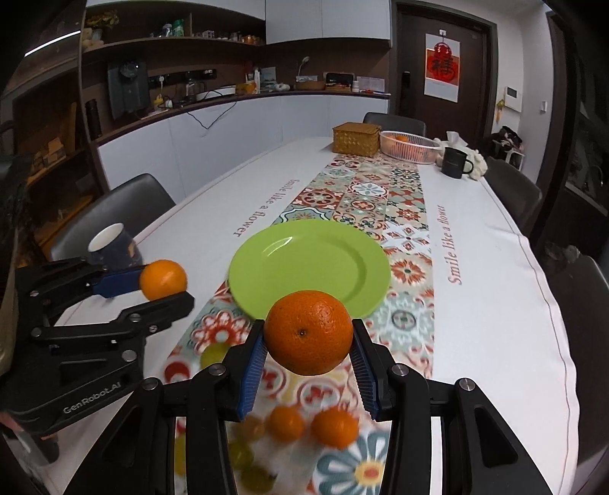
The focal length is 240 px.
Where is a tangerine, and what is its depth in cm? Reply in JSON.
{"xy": [307, 325], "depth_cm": 9.3}
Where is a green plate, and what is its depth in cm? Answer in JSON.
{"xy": [330, 256], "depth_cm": 34.7}
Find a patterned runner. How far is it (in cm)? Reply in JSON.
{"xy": [375, 195], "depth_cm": 51.9}
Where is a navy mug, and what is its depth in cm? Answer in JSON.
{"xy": [113, 248], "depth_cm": 26.9}
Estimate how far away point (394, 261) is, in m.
0.35
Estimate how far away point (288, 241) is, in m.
0.37
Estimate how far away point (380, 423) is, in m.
0.18
